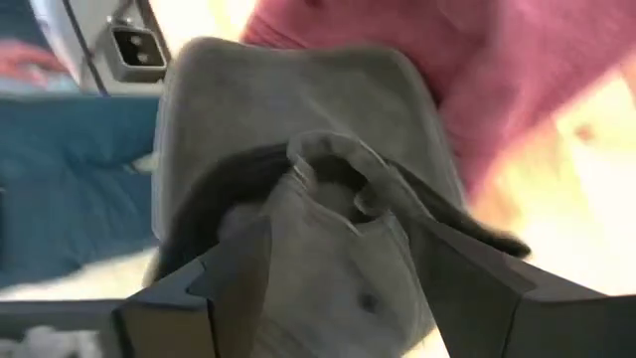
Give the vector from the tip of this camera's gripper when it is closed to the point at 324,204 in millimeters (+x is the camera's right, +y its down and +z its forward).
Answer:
(-7, -7, 43)

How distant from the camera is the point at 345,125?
160mm

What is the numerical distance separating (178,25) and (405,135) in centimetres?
22.6

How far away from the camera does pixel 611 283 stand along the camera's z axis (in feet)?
0.426

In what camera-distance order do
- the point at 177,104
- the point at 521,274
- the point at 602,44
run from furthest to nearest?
1. the point at 177,104
2. the point at 602,44
3. the point at 521,274

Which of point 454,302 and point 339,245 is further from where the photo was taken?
point 339,245

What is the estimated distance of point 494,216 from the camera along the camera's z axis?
0.151 meters

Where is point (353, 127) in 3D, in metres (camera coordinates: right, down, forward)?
(0.018, -0.026, 0.158)

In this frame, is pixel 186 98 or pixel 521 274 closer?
pixel 521 274

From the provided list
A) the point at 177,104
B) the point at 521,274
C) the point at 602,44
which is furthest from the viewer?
the point at 177,104

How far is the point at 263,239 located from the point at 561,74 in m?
0.128

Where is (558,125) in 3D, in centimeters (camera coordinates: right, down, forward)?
(10.1, -2.3, 13.3)

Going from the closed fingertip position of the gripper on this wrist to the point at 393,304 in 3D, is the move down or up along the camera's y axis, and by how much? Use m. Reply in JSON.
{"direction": "down", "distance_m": 0.039}

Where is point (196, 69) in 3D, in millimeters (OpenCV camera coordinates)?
(-63, -58, 168)

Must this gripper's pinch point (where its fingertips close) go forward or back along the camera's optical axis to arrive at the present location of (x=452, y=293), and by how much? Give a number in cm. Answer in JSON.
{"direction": "back", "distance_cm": 3.0}

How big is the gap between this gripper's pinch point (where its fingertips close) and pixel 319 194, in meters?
0.046

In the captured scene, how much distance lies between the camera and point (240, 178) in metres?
0.153

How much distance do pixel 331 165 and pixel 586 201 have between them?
0.355 feet

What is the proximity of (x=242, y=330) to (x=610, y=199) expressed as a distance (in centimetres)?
14.8

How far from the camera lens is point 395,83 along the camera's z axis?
0.153m

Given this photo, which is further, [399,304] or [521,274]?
[399,304]

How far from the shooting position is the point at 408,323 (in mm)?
146

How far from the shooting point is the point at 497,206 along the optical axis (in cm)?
15.0

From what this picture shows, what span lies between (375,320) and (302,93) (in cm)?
11.7

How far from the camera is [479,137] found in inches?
5.51

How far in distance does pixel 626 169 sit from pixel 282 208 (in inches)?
5.53

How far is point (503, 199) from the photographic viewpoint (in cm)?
14.8
